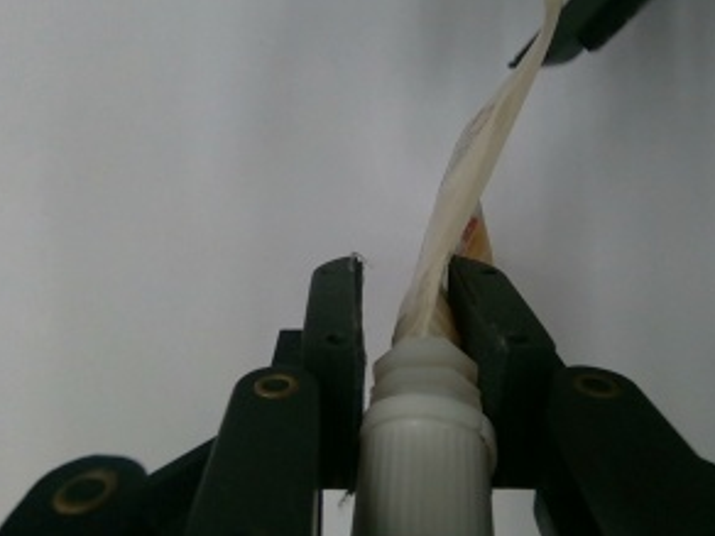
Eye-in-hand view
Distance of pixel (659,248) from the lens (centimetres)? ~21.9 cm
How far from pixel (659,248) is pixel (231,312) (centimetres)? ~18.7 cm
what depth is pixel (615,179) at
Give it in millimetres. ~224 mm
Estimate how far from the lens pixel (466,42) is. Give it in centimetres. ~24.4 cm
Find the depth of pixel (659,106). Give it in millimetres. ~224 mm
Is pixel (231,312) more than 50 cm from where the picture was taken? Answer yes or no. No
